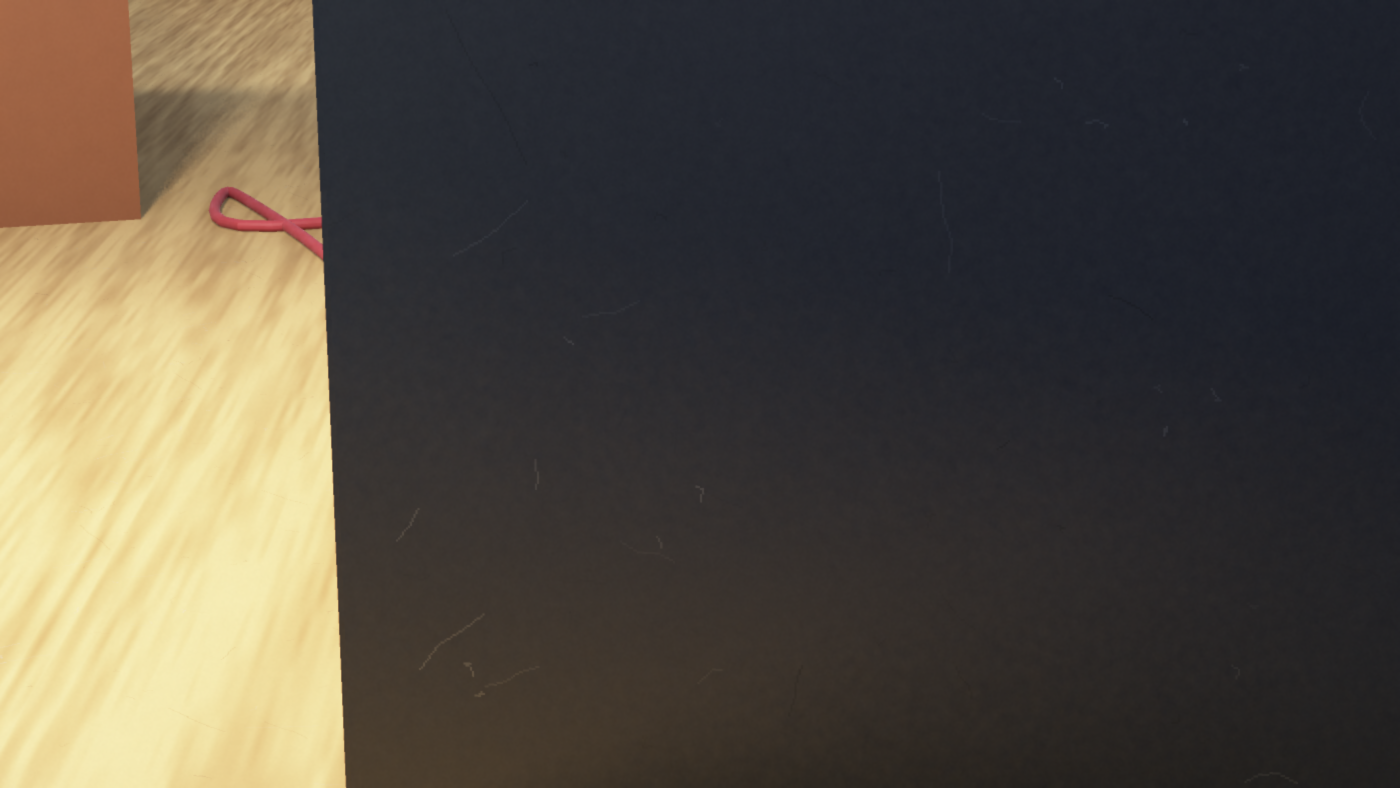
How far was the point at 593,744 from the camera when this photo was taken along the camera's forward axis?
1.508 feet

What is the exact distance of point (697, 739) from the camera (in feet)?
1.497

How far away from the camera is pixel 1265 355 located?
16.74 inches

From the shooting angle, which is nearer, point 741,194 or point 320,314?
point 741,194

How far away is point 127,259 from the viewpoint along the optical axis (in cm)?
97.5

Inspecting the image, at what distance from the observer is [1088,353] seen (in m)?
0.430

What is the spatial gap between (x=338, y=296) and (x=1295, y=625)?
162 millimetres

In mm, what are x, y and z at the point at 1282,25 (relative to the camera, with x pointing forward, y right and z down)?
(413, 87, -55)

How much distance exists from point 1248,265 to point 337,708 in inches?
8.27

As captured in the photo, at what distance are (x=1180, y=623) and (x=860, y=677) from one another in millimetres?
52

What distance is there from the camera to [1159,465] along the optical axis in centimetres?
43.2

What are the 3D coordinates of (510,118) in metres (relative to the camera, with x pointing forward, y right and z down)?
(0.436, -0.030, -0.044)

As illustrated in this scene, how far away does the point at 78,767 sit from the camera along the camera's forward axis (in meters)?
0.510

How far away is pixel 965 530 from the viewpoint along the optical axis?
1.444ft

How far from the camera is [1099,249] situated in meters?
0.425

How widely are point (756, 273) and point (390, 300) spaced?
60 mm

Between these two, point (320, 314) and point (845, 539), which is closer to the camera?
point (845, 539)

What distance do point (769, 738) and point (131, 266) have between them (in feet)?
1.837

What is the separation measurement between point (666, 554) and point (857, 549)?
1.24 inches

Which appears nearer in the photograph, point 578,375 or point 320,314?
point 578,375

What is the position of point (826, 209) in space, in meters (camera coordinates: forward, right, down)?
(0.431, 0.020, -0.029)
